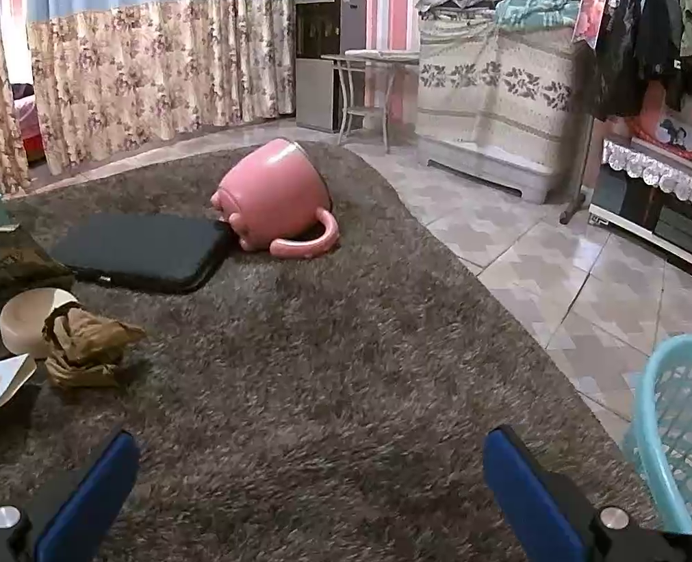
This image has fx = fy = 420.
Operator: Find the distance between pixel (282, 194) and the camera. Roughly is fine.
Robot: The depth is 30 cm.
Operator: Quick one: depth of pixel (45, 351)? Roughly is fine.
Robot: I'd estimate 21 cm.
Operator: Depth of pixel (620, 381) from the viewer? Roughly is fine.
Robot: Close to 90 cm.
Operator: Tell me the distance from the viewpoint to pixel (193, 106). Roughly is fine.
Robot: 245 cm.
